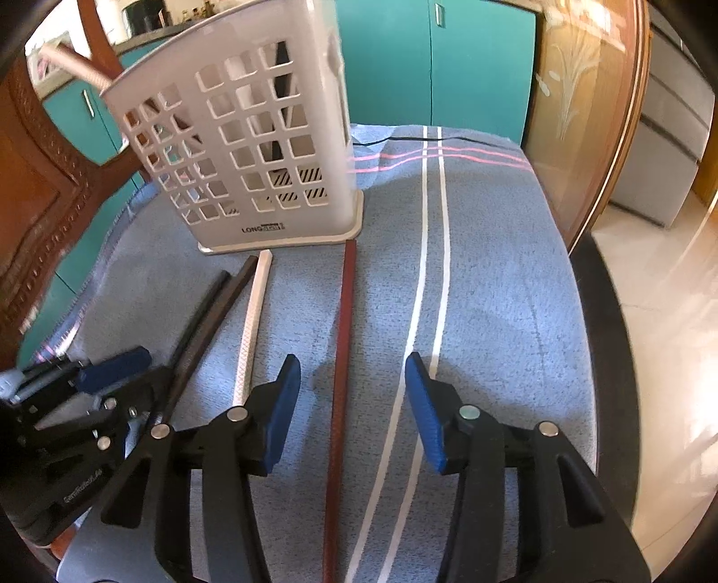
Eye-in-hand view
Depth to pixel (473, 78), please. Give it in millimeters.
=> About 766mm.
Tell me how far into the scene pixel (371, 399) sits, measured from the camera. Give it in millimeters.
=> About 115mm.
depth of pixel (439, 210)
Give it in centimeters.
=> About 17.0cm.
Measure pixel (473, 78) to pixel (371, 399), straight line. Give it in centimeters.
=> About 118.9cm.
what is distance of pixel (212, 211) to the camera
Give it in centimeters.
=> About 16.4cm.
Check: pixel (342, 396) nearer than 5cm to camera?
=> No.
